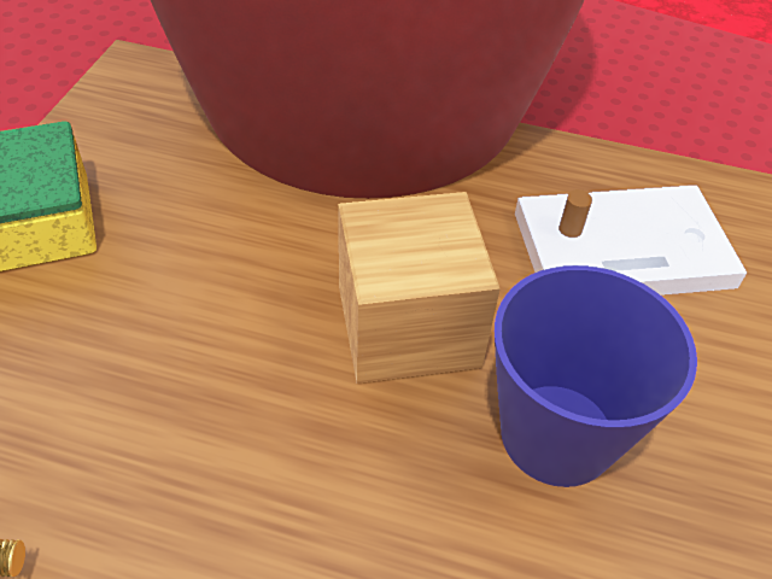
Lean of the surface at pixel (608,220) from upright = 90°
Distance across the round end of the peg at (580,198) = 0.011 metres
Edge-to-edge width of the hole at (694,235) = 0.010 metres
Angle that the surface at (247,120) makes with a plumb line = 14°
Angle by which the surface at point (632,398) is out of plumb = 11°
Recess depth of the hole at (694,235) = 0.003 metres
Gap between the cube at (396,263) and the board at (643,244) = 0.038 metres
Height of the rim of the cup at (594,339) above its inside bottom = 0.059 metres
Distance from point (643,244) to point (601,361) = 0.086 metres
